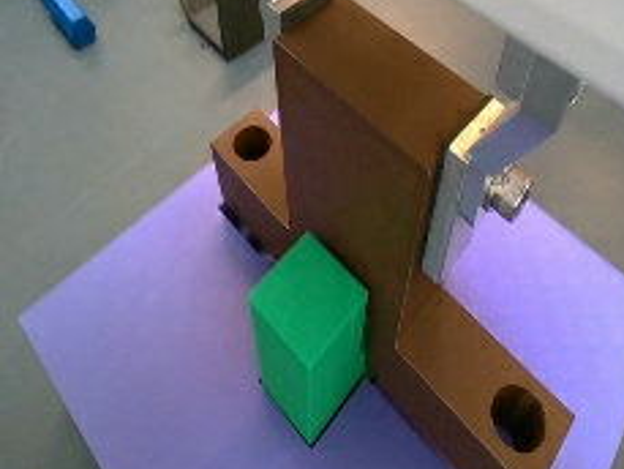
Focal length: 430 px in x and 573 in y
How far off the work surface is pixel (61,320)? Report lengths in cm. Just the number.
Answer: 5.4
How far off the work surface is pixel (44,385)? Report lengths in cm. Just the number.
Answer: 0.0
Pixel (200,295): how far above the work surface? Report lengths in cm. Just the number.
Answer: 5.4
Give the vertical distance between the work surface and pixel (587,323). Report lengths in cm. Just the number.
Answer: 5.3
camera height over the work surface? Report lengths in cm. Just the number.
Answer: 23.3
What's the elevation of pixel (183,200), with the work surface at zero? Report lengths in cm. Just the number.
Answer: 5.4
